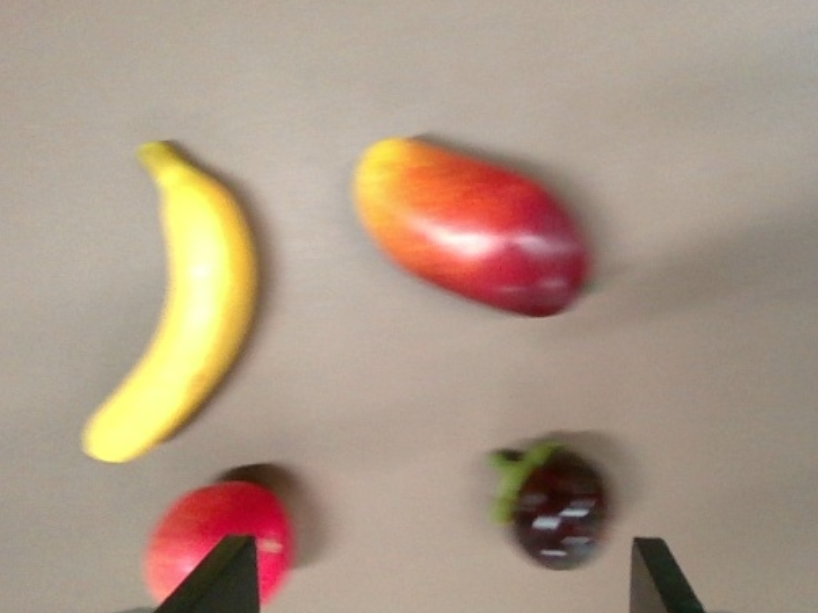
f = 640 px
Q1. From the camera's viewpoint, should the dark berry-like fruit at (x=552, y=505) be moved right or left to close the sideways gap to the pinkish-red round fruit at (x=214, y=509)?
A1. left

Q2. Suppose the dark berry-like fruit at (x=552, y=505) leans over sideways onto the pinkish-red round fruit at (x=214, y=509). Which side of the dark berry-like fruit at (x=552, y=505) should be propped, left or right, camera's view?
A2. left

